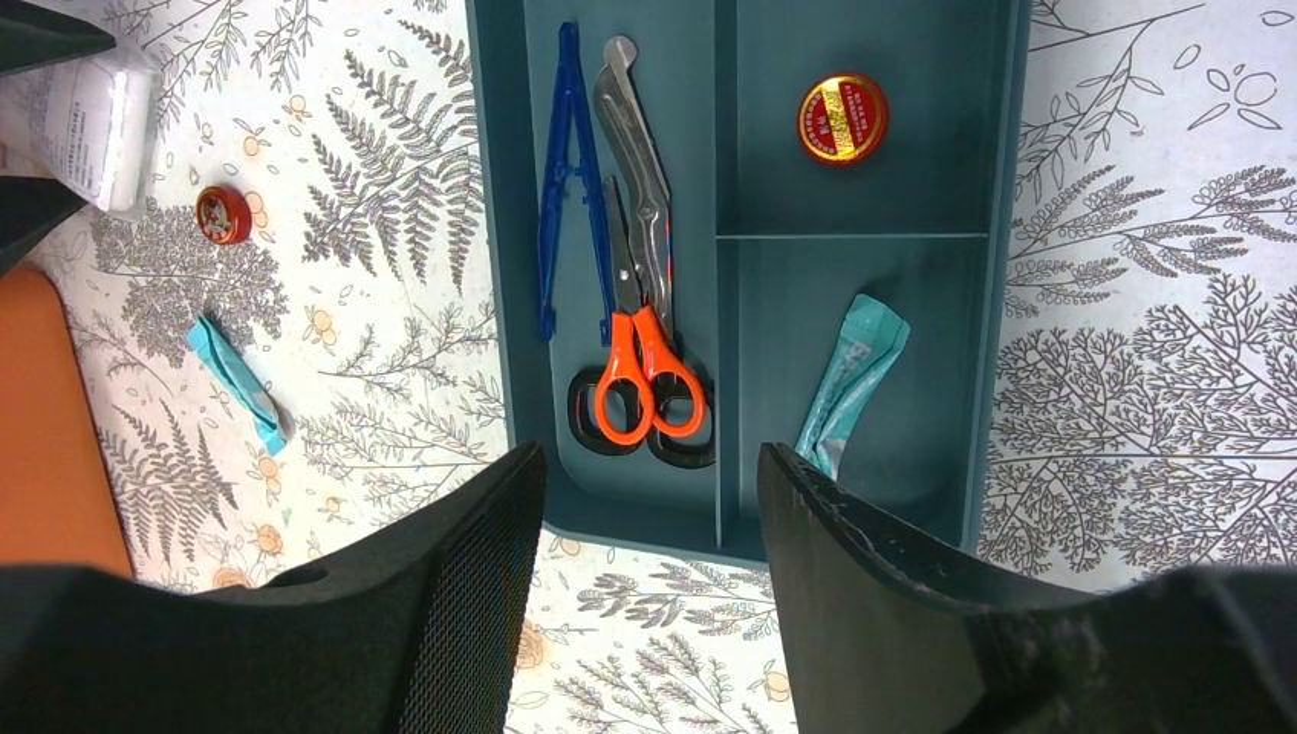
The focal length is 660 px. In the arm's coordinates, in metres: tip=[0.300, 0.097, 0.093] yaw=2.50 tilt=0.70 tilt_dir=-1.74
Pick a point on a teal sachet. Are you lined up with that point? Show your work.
Teal sachet: pixel (849, 381)
Spot straight below the gripper: (742, 369)
Gap right in the picture ≈ 0.035 m
Gap up in the picture ≈ 0.000 m
Picture right, in the arm's axes = (cos(yaw), sin(yaw)) = (cos(2.50), sin(2.50)) = (-0.801, 0.598)
Picture up, in the arm's axes = (-sin(yaw), cos(yaw)) = (-0.598, -0.801)
Move = gap right × picture right + gap up × picture up = 0.035 × (-0.801, 0.598) + 0.000 × (-0.598, -0.801) = (-0.028, 0.021) m
Goal = tip + move = (0.300, 0.097) + (-0.028, 0.021) = (0.272, 0.118) m
Length of the move = √((-0.028)² + 0.021²) = 0.035 m
Lined up (within 0.02 m)? 0.035 ≥ 0.02, so no
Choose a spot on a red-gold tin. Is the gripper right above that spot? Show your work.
Red-gold tin: pixel (843, 120)
Spot straight below the gripper: (742, 369)
Gap right in the picture ≈ 0.029 m
Gap up in the picture ≈ 0.078 m
Picture right, in the arm's axes = (cos(yaw), sin(yaw)) = (cos(2.50), sin(2.50)) = (-0.801, 0.598)
Picture up, in the arm's axes = (-sin(yaw), cos(yaw)) = (-0.598, -0.801)
Move = gap right × picture right + gap up × picture up = 0.029 × (-0.801, 0.598) + 0.078 × (-0.598, -0.801) = (-0.070, -0.045) m
Goal = tip + move = (0.300, 0.097) + (-0.070, -0.045) = (0.230, 0.052) m
Length of the move = √((-0.070)² + (-0.045)²) = 0.083 m
Lined up (within 0.02 m)? 0.083 ≥ 0.02, so no
